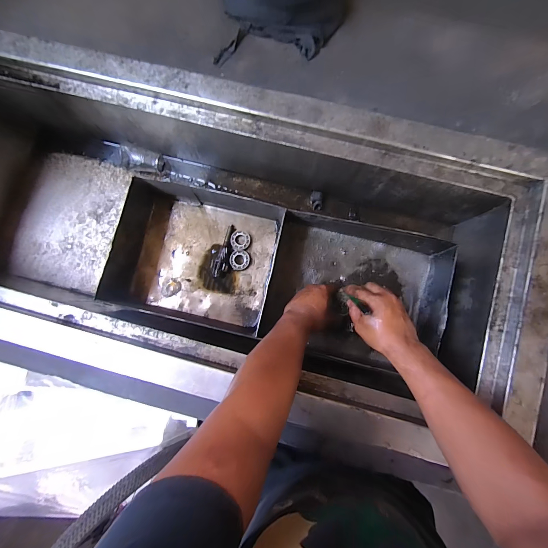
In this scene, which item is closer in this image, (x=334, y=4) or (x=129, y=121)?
(x=334, y=4)

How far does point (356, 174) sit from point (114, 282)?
1.796 ft

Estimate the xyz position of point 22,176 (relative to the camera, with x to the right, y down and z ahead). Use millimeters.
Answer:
(-651, -252, 732)

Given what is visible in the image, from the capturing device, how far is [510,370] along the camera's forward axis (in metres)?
0.459

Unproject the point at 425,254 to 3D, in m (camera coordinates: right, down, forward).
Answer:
(0.344, -0.043, 0.651)

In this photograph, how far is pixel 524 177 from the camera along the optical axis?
0.490m

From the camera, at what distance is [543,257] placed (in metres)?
0.463

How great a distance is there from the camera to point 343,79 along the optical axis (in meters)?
0.497

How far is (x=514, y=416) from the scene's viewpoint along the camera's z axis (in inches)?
17.47

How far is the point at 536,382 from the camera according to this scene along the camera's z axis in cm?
44.9

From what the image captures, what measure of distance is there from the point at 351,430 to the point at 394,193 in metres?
0.460

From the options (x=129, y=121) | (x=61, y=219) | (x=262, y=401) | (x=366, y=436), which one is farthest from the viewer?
(x=61, y=219)

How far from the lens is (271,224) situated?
0.673 metres

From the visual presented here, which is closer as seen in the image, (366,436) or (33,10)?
(366,436)

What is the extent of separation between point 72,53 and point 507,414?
95.7 centimetres

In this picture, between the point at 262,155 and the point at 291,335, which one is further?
the point at 262,155

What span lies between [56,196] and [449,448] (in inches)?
37.03

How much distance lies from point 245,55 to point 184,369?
83.7 centimetres

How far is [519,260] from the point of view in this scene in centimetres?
48.7

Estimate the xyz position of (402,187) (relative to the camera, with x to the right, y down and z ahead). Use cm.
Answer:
(25.7, -17.3, 57.1)

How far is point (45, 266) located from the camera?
2.257 feet

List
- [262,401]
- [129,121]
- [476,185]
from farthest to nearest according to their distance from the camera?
[129,121] > [476,185] > [262,401]

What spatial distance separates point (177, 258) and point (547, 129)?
2.446ft
